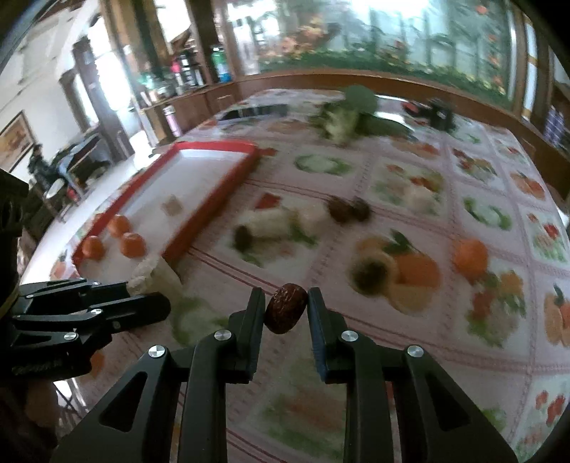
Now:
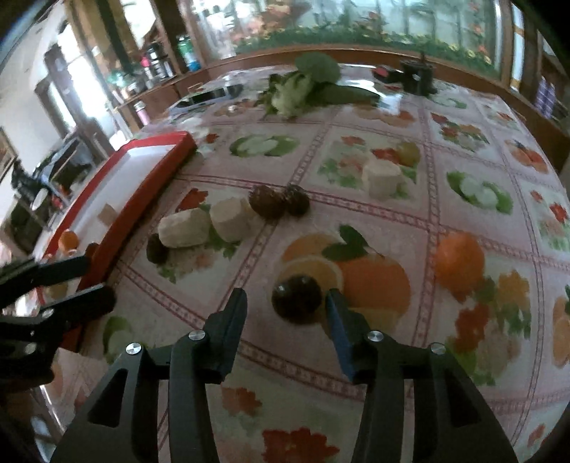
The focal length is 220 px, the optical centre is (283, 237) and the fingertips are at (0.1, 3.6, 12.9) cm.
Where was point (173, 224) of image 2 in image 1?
[264, 218]
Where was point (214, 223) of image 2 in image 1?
[304, 220]
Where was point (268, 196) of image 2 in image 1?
[343, 205]
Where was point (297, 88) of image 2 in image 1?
[347, 119]
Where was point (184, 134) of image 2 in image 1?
[250, 144]
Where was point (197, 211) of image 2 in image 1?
[283, 210]
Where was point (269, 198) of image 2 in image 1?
[343, 206]
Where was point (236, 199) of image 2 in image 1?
[312, 205]
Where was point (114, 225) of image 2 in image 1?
[195, 214]
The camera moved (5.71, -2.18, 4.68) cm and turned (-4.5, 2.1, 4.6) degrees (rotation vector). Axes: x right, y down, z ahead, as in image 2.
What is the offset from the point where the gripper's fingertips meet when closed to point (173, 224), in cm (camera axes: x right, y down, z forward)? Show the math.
Match in image 1: (264, 218)
Lens distortion: too large to triangulate
Estimated depth ≈ 15.0 cm
Right of the camera ≈ -8.3 cm
Down from the camera ≈ -1.0 cm
Offset = (right, down, depth) - fingertips = (-8.3, -1.0, 15.0) - (0.1, 3.6, 12.9) = (-8.4, -4.6, 2.1) cm
Between the fingers? no
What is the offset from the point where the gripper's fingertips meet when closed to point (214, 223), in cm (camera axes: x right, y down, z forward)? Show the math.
Match in image 1: (304, 220)
Lens distortion: small
With the camera's turn undone = (304, 220) rotated by (4.5, -2.1, -4.6) degrees = (294, 201)
Shift in x = 294 - 214 = 80 px
Pixels from centre = 294 - 283 = 11 px
Depth = (focal length × move right - pixels from centre × move ahead) / shift = (220 × 5.71 - 11 × 4.68) / 80 = (1256.2 - 51.48) / 80 = 1204.72 / 80 = 15.1 cm
Right of the camera ≈ -4.9 cm
Down from the camera ≈ -1.0 cm
Offset = (right, down, depth) - fingertips = (-4.9, -1.0, 15.1) - (0.1, 3.6, 12.9) = (-5.0, -4.6, 2.2) cm
Between the fingers? no
